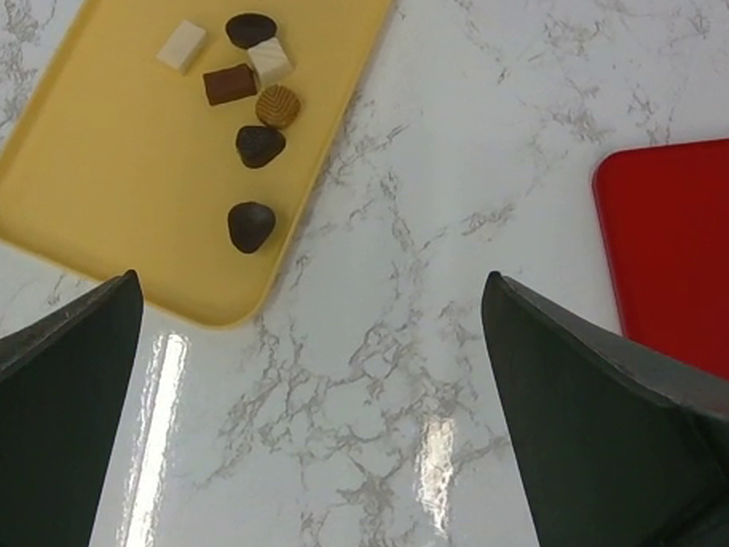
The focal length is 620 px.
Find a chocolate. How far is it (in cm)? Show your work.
Location: (232, 83)
Edges: (207, 89), (255, 78)
Apparent span = √((255 - 207)² + (89 - 78)²) = 49 px
Actual span ≈ 3.5 cm
Distance from the camera = focal length × actual span / apparent span = 620 × 3.5 / 49 = 44.3 cm
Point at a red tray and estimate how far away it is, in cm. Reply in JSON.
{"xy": [718, 224], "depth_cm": 39.5}
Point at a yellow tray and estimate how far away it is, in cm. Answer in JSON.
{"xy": [118, 173], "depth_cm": 44.3}
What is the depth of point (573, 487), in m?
0.098
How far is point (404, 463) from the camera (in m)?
0.379
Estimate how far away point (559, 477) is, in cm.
10.3
